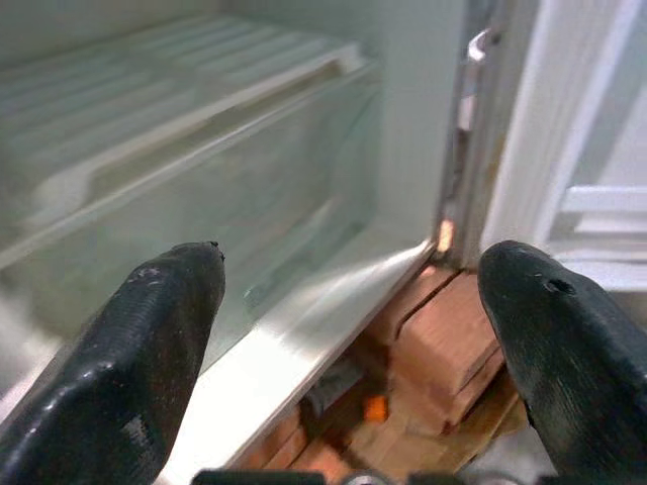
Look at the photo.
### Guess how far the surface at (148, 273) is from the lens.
2.9 inches

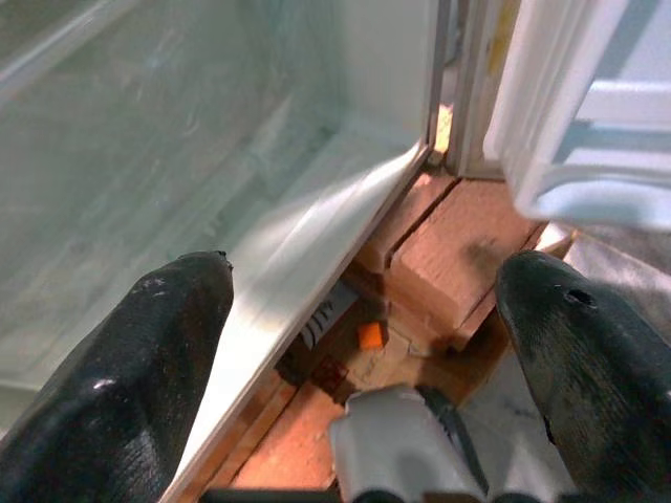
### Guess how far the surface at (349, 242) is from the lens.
14.5 inches

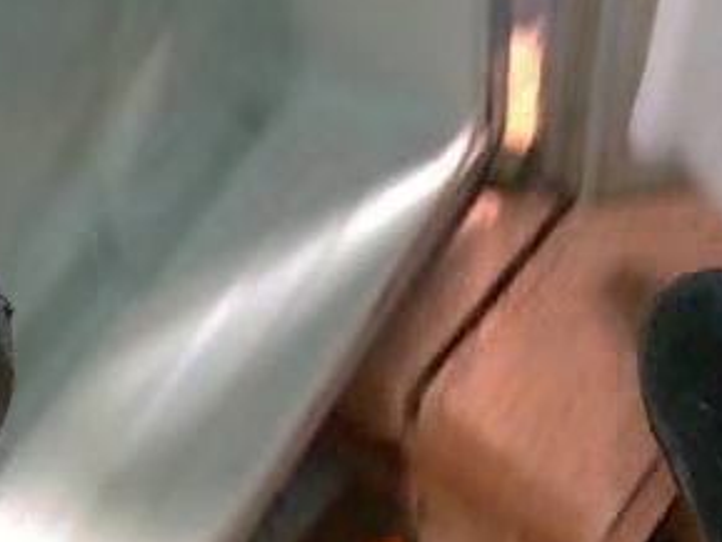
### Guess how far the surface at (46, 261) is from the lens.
14.1 inches

